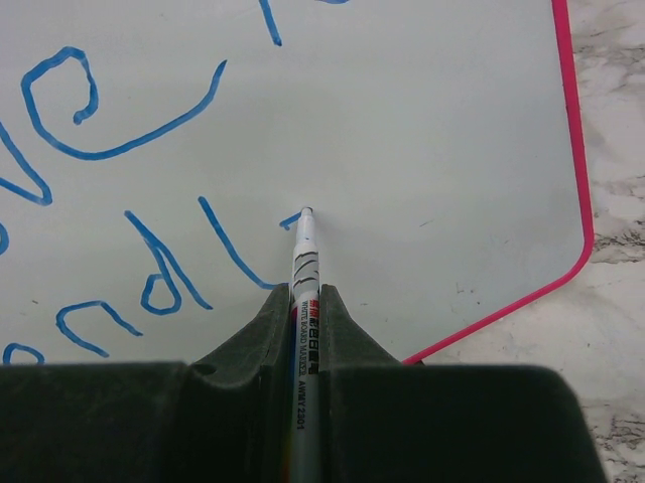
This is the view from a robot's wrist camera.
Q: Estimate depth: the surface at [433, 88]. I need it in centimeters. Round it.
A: Roughly 17 cm.
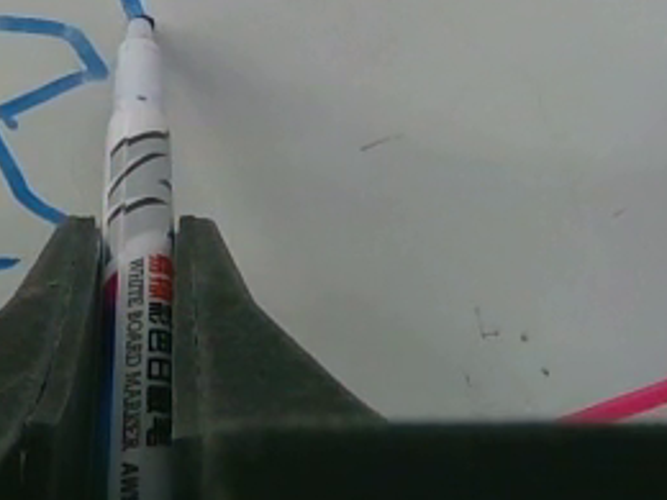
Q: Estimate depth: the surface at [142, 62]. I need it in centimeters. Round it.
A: Roughly 16 cm.
